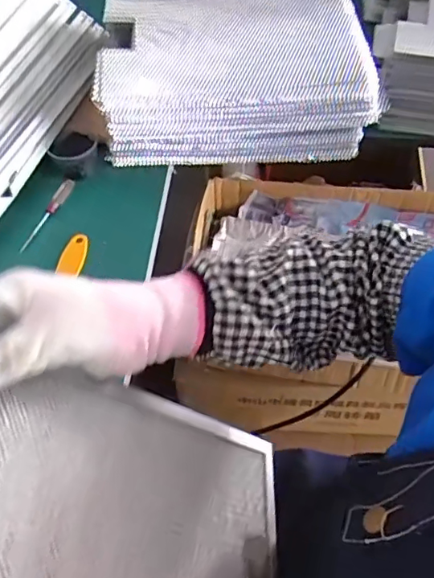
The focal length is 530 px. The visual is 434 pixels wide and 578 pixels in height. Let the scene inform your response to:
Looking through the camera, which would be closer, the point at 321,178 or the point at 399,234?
the point at 399,234

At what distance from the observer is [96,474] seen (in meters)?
0.345

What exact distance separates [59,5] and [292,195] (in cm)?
46.6

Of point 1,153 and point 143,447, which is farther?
point 1,153

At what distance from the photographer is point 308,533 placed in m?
0.523

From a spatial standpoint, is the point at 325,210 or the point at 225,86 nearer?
the point at 225,86

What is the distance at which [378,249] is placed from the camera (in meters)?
0.414

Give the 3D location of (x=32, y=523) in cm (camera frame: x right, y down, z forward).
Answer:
(-10.1, 12.9, 29.4)

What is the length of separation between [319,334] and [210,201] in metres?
0.538

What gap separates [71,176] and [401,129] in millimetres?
467

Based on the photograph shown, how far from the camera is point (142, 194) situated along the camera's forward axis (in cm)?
74.4

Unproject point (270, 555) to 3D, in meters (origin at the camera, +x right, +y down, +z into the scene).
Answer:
(0.049, 0.244, 0.485)

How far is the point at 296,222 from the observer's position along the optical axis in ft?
2.939

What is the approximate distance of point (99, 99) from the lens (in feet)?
2.099

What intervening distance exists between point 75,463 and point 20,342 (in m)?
0.090

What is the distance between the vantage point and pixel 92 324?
318 millimetres

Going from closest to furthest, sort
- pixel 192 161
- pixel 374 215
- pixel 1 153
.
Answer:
pixel 1 153, pixel 192 161, pixel 374 215

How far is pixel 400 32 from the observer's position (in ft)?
2.416

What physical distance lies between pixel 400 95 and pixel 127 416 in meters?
0.569

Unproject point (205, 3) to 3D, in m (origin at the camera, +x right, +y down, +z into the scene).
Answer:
(-0.016, -0.406, 0.742)

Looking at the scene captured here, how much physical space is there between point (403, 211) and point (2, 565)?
0.769 metres

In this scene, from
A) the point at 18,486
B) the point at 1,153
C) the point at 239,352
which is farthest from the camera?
the point at 1,153

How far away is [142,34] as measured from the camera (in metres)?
0.703
